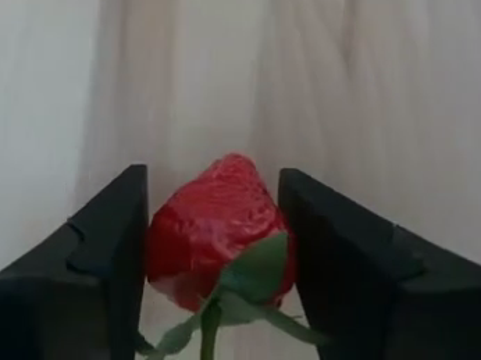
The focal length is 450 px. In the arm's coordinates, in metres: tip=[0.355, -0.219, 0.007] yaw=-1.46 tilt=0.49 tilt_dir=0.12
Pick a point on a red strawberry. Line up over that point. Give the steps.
Red strawberry: at (213, 234)
Where the gripper would land: (223, 192)
Gap right in the image ~ -0.004 m
Gap up in the image ~ -0.008 m
Image right, in the arm's axes = (cos(yaw), sin(yaw)) = (cos(-1.46), sin(-1.46)) = (0.111, -0.994)
Image up, in the arm's axes = (-sin(yaw), cos(yaw)) = (0.994, 0.111)
Move = gap right * image right + gap up * image up = -0.004 * (0.111, -0.994) + (-0.008) * (0.994, 0.111) = (-0.008, 0.003) m
New position = tip + move = (0.355, -0.219) + (-0.008, 0.003) = (0.347, -0.216) m
Distance to move = sqrt((-0.008)**2 + 0.003**2) = 0.009 m
Lined up before the move (within 0.02 m)? 0.009 < 0.02, so yes
